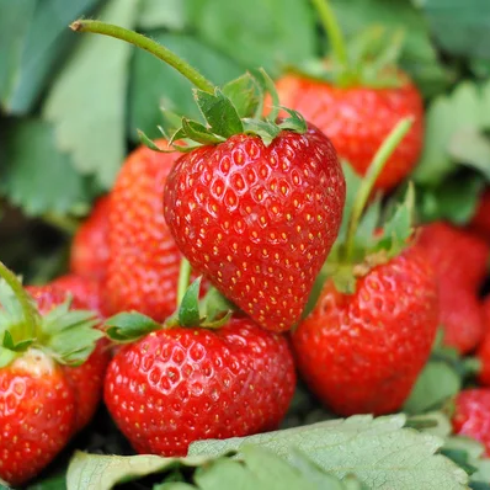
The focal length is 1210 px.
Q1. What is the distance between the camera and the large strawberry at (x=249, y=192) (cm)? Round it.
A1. I'd say 23 cm.

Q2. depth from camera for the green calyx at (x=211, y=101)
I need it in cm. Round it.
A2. Estimated at 23 cm.

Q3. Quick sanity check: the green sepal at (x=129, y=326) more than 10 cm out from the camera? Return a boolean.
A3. true

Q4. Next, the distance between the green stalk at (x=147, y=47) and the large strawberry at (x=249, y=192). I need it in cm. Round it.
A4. My estimate is 3 cm.

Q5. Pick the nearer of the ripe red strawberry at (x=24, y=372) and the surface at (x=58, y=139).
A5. The ripe red strawberry at (x=24, y=372) is closest.

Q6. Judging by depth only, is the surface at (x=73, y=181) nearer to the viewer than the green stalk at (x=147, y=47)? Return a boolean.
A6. false

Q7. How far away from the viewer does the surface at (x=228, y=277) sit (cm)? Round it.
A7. It's roughly 24 cm from the lens.

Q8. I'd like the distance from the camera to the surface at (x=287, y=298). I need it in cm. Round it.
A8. Approximately 25 cm.

